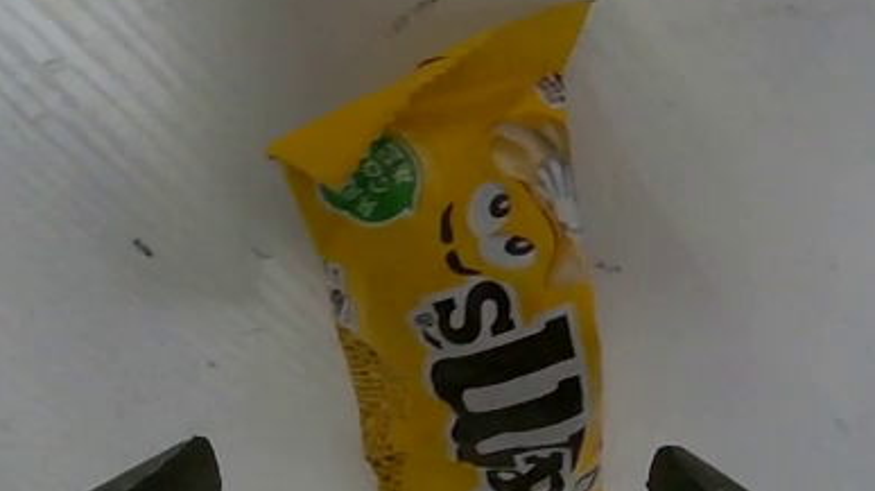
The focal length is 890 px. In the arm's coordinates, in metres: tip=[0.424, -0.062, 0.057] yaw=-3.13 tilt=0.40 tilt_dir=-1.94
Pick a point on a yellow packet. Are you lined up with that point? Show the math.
Yellow packet: pixel (435, 193)
Going straight down, the gripper lands at: (427, 440)
Gap right in the image: about 0.002 m
Gap up in the image: about 0.045 m
Image right, in the arm's axes = (cos(yaw), sin(yaw)) = (cos(-3.13), sin(-3.13)) = (-1.000, -0.012)
Image up, in the arm's axes = (-sin(yaw), cos(yaw)) = (0.012, -1.000)
Move = gap right * image right + gap up * image up = 0.002 * (-1.000, -0.012) + 0.045 * (0.012, -1.000) = (-0.001, -0.045) m
New position = tip + move = (0.424, -0.062) + (-0.001, -0.045) = (0.423, -0.107) m
Distance to move = sqrt((-0.001)^2 + (-0.045)^2) = 0.045 m
Lined up (within 0.02 m)? 0.045 >= 0.02, so no
